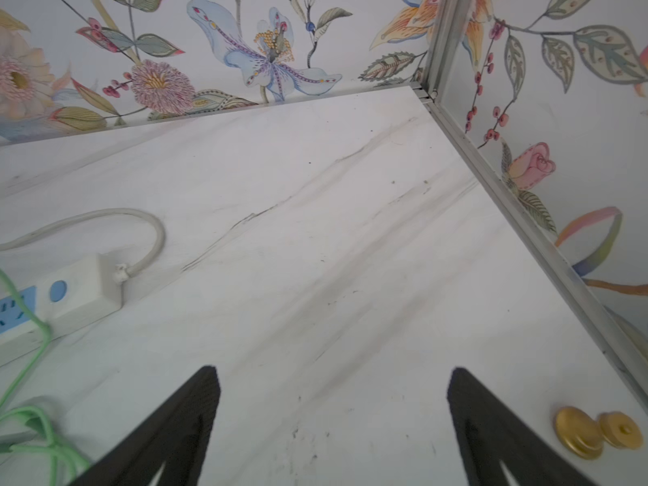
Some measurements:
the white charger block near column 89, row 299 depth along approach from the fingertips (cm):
12.3
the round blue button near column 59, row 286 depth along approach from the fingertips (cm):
13.3
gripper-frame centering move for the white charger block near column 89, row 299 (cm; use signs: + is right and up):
[-21.4, -6.7]
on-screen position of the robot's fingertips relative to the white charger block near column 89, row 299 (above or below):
below
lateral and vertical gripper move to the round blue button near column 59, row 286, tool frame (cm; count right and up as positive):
[-24.7, -6.1]
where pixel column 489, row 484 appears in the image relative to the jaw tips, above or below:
below
